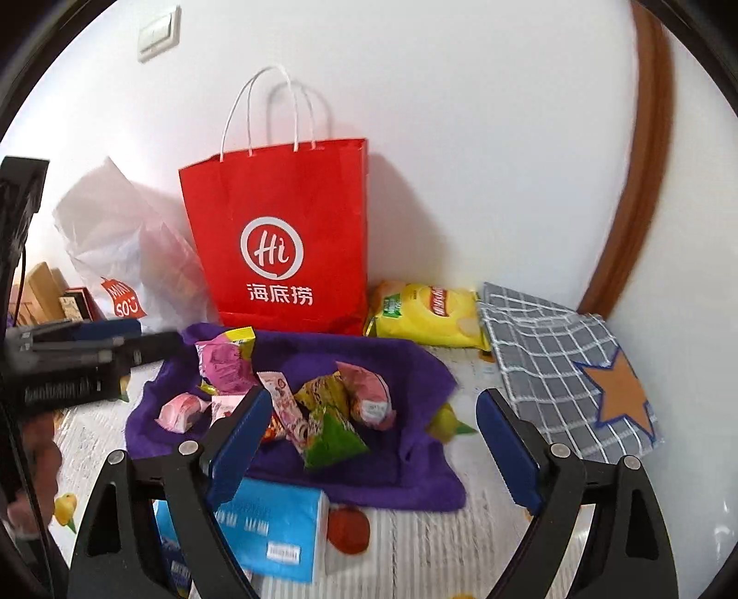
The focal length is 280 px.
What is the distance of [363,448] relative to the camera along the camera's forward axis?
0.267 meters

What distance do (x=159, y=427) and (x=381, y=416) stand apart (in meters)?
0.269

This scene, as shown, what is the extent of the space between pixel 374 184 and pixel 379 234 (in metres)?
0.079

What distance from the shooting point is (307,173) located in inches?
10.14

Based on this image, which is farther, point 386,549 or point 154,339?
point 386,549

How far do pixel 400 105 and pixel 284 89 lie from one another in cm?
15.5

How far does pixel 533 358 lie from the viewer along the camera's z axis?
0.364 metres

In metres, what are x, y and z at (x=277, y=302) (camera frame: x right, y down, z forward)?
(-0.131, -0.016, 0.366)

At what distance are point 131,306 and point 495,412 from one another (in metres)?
0.491

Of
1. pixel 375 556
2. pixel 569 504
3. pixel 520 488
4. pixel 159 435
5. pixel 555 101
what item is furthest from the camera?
pixel 555 101

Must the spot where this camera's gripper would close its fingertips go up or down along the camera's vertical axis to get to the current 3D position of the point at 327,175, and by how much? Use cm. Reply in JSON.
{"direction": "up", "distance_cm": 17.5}

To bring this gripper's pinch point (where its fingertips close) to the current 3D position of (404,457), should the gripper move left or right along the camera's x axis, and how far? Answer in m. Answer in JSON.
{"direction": "right", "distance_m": 0.027}

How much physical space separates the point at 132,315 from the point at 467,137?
0.571m

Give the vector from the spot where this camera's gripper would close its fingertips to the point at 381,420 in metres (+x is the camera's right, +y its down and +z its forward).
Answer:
(0.005, 0.072, 0.146)

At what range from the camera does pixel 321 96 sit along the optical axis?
0.285m

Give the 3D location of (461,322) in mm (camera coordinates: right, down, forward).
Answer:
(128, 13, 408)

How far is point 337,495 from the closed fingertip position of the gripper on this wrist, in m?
0.157

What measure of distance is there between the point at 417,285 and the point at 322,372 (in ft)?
0.664

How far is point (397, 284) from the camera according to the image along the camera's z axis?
1.476ft

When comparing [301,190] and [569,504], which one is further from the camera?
[301,190]

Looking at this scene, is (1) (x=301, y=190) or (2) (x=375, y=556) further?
(1) (x=301, y=190)

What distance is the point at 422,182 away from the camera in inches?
14.47

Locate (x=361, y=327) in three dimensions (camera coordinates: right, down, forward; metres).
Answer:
(-0.018, 0.018, 0.389)

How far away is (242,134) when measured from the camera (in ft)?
1.015

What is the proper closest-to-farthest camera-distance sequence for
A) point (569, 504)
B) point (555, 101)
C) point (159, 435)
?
point (569, 504) → point (159, 435) → point (555, 101)

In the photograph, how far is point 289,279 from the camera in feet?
1.124

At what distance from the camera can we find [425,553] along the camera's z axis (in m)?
0.194
